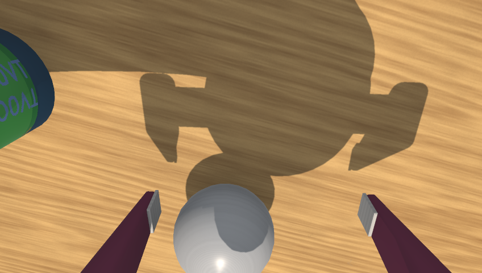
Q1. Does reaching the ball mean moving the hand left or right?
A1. left

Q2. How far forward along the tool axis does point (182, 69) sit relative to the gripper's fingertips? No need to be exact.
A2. 0.04 m

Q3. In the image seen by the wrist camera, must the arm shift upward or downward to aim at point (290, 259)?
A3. down

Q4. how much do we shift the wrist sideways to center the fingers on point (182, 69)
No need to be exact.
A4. 0.04 m left

